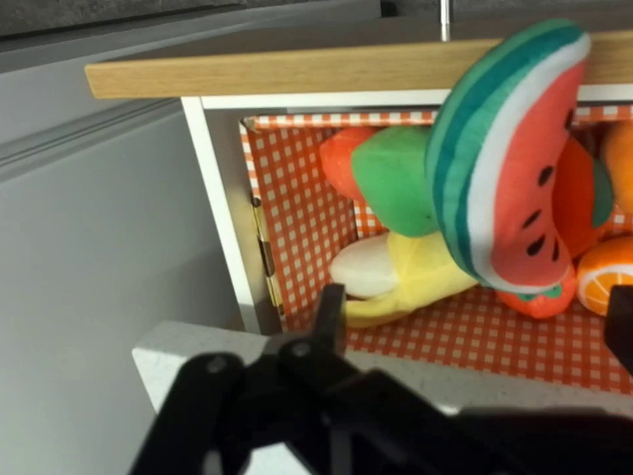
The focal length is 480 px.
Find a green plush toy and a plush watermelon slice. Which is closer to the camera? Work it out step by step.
Green plush toy: at (388, 167), depth ≈ 25.8 cm
Plush watermelon slice: at (500, 134), depth ≈ 16.0 cm
Compare the depths: 16.0 < 25.8
Answer: plush watermelon slice
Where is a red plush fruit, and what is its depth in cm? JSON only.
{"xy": [341, 144], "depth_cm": 29.9}
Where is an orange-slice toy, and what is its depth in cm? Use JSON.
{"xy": [626, 261], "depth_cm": 28.9}
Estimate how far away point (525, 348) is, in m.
0.320
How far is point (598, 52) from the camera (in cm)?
17.5
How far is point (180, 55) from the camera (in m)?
0.239
